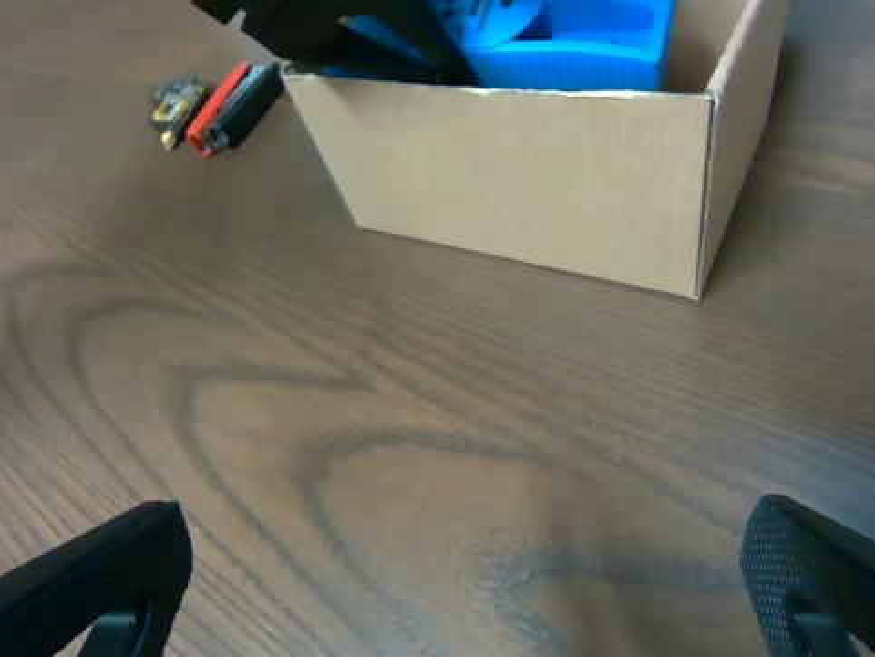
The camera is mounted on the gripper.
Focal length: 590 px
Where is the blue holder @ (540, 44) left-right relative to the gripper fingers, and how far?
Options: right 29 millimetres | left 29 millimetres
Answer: right 29 millimetres
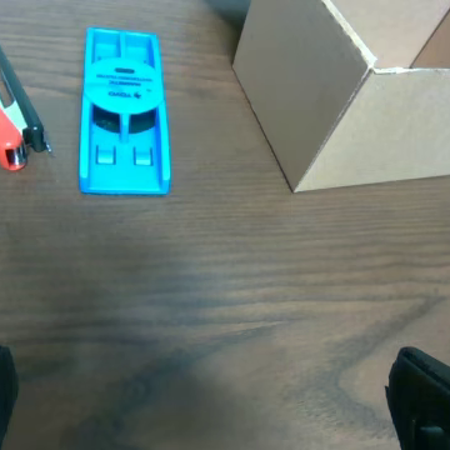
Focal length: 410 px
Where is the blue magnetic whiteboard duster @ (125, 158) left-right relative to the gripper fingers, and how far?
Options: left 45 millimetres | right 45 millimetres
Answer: left 45 millimetres
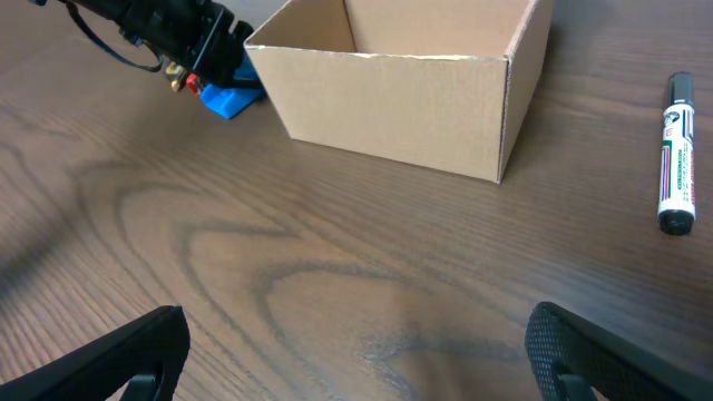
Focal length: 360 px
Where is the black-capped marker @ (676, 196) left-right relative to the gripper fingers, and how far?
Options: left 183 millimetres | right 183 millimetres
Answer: right 183 millimetres
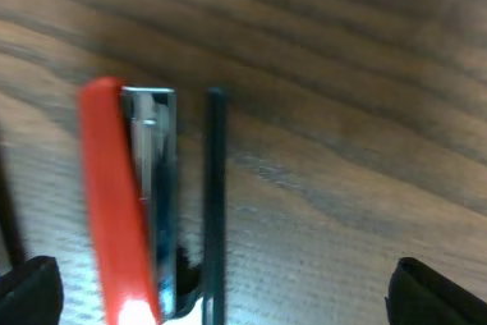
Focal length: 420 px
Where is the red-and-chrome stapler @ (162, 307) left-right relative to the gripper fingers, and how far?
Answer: left 16 millimetres
